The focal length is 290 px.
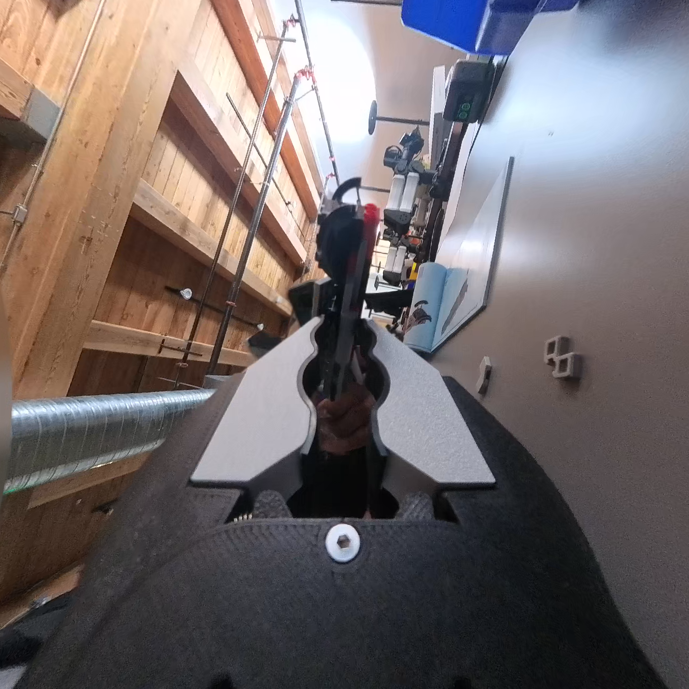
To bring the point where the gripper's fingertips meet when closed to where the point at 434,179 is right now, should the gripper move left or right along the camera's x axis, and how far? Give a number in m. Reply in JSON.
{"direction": "right", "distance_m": 0.393}

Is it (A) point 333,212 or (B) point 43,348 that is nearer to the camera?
(A) point 333,212

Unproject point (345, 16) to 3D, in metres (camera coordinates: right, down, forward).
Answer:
(0.010, -3.655, 3.223)

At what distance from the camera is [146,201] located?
242.9cm

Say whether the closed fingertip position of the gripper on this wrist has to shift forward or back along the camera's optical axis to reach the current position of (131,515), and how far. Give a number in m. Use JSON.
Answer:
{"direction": "back", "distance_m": 0.096}

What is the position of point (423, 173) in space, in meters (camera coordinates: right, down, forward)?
(0.351, -0.757, 1.283)

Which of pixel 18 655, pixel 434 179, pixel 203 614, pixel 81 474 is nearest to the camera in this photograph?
pixel 203 614

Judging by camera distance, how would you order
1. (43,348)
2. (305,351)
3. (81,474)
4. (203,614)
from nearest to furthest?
1. (203,614)
2. (305,351)
3. (43,348)
4. (81,474)

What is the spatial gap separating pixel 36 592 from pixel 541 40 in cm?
438.7

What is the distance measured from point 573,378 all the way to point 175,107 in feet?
13.114

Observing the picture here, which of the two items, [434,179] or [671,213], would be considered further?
[434,179]

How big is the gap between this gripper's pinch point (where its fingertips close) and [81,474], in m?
3.360

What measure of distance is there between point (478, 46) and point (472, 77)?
35.3cm

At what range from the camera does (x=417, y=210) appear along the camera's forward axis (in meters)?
2.012

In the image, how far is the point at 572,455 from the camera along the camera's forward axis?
0.086 meters

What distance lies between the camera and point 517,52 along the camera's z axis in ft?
0.982

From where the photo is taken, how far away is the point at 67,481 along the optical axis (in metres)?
2.331

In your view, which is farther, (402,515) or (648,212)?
(648,212)

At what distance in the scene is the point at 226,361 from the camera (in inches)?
164.70

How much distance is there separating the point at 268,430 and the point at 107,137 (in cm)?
247.7

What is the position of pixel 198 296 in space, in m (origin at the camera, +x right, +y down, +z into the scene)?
(-1.896, -0.616, 3.747)

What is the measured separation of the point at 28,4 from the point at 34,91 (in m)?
0.656

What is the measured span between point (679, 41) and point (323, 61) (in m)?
5.116

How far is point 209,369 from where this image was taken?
3.506m

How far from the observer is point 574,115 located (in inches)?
5.40

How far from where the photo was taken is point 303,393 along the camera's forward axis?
8.7cm

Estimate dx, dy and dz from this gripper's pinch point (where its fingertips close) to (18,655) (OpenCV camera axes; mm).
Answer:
(-233, 238, 55)
